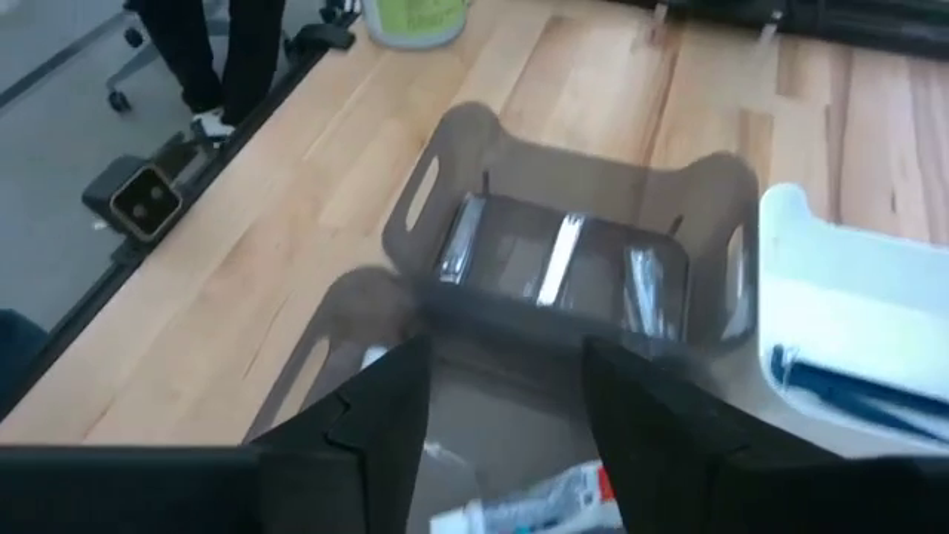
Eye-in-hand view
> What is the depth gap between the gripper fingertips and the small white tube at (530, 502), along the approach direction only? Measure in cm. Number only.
9.4
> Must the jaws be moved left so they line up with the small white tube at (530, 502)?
no
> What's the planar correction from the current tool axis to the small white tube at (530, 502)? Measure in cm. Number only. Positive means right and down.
[2.0, 14.3]
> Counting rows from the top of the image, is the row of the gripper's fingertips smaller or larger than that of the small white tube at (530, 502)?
smaller
